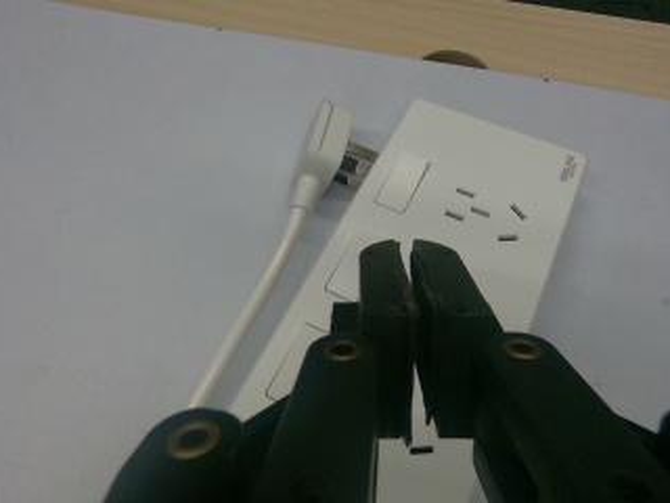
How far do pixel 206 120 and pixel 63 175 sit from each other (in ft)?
0.259

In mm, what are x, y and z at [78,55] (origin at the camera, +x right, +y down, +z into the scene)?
(-158, -122, 291)

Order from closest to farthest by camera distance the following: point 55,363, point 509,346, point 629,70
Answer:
point 509,346
point 55,363
point 629,70

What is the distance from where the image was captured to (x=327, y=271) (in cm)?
18.1

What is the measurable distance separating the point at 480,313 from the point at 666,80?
0.288 m

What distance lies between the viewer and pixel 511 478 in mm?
62

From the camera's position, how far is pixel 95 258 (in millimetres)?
223

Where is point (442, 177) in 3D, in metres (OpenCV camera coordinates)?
(0.047, -0.032, 0.195)

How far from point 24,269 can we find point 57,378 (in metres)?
0.060

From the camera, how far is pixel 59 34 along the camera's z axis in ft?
0.987

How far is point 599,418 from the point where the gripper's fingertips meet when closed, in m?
0.061

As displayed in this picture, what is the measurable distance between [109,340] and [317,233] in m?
0.102

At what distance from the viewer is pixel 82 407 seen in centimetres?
19.2

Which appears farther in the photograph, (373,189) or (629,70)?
(629,70)

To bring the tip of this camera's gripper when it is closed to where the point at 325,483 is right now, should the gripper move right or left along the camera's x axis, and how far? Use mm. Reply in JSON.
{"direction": "left", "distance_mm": 17}

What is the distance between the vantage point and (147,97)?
0.882 feet

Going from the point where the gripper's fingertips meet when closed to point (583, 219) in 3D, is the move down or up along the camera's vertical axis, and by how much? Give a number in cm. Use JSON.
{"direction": "up", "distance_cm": 2.2}

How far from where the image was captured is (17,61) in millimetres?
292

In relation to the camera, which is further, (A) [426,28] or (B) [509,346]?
(A) [426,28]

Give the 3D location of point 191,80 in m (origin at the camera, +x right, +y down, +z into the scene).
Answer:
(-0.084, -0.100, 0.272)

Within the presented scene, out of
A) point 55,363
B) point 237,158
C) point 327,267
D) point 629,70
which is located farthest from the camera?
point 629,70

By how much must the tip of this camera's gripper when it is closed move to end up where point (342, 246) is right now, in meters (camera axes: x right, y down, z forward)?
(-0.013, -0.009, 0.073)

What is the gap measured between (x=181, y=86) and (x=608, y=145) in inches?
9.36

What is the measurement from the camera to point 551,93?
241 millimetres

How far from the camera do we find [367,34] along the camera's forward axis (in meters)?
0.305

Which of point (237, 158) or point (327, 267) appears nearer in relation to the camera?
point (327, 267)

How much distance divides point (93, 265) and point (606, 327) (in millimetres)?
232
